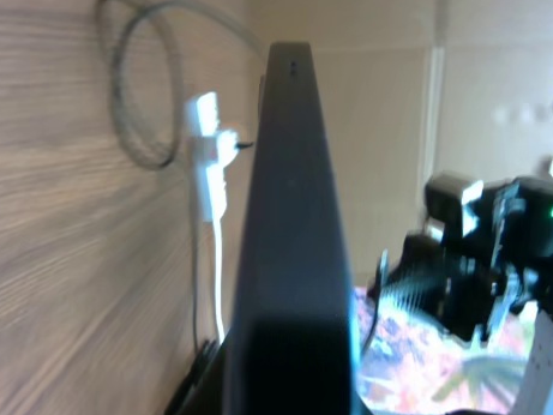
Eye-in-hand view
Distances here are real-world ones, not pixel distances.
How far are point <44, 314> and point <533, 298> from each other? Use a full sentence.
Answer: The distance of point <44, 314> from point <533, 298> is about 44.0 cm.
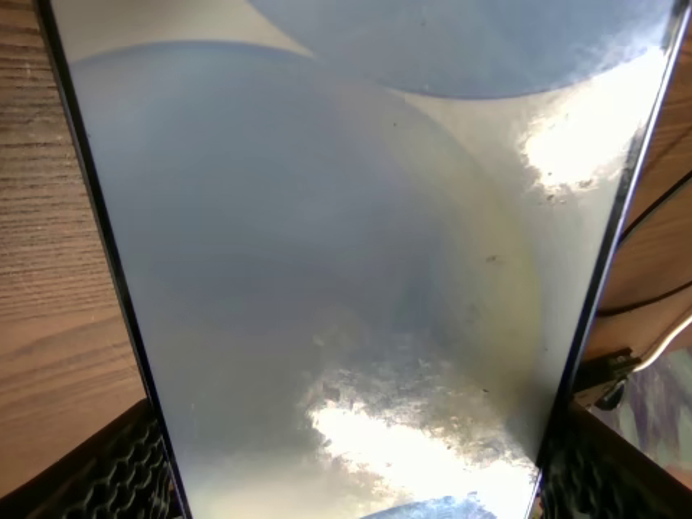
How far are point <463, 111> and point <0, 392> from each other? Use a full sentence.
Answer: The distance of point <463, 111> from point <0, 392> is about 23.0 cm.
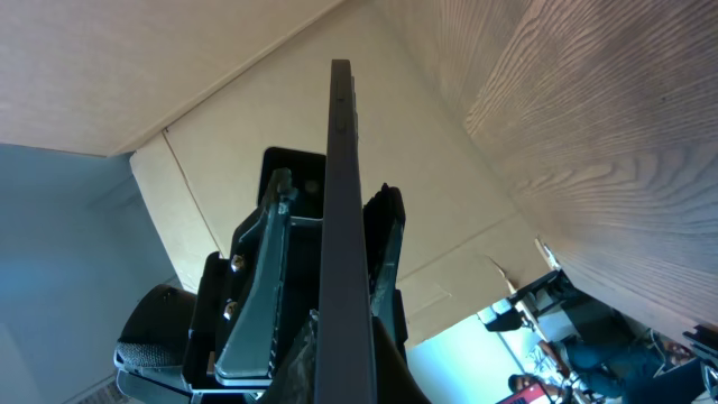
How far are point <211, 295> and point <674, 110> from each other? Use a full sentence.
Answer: The distance of point <211, 295> from point <674, 110> is about 31.0 cm.
